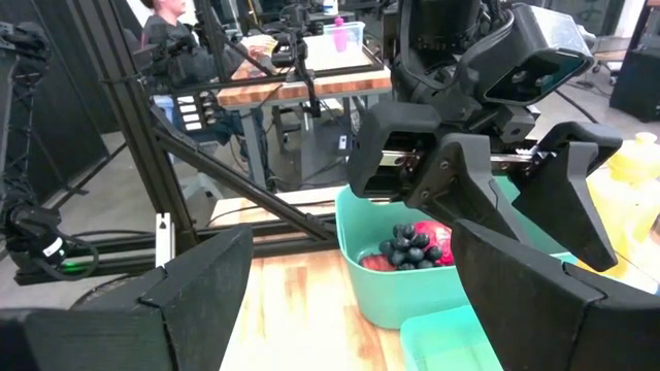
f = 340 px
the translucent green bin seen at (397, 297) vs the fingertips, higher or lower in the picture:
Lower.
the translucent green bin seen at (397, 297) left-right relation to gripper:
Right.
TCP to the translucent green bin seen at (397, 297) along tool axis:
0.19 meters.
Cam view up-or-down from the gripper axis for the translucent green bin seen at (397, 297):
Down.
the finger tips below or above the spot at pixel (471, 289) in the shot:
Above.
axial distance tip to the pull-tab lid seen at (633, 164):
0.25 meters.
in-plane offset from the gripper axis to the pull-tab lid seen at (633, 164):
0.32 meters right / 0.05 meters down.
